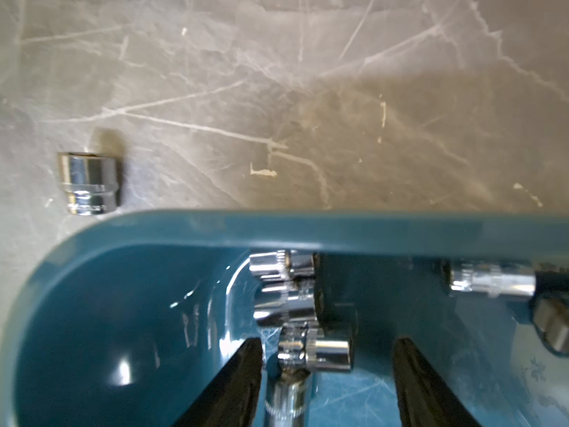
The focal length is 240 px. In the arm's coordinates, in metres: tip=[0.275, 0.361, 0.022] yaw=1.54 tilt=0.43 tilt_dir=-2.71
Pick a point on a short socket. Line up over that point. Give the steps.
Short socket: pixel (316, 354)
Spot straight below the gripper: (321, 351)
Gap right in the image ≈ -0.001 m
Gap up in the image ≈ 0.001 m
Image right, in the arm's axes = (cos(yaw), sin(yaw)) = (cos(1.54), sin(1.54)) = (0.031, 1.000)
Image up, in the arm's axes = (-sin(yaw), cos(yaw)) = (-1.000, 0.031)
Move = gap right × image right + gap up × image up = -0.001 × (0.031, 1.000) + 0.001 × (-1.000, 0.031) = (-0.001, -0.001) m
Target = tip + move = (0.275, 0.361) + (-0.001, -0.001) = (0.274, 0.360) m
Length of the move = √((-0.001)² + (-0.001)²) = 0.001 m
Lined up before the move (within 0.02 m)? 0.001 < 0.02, so yes
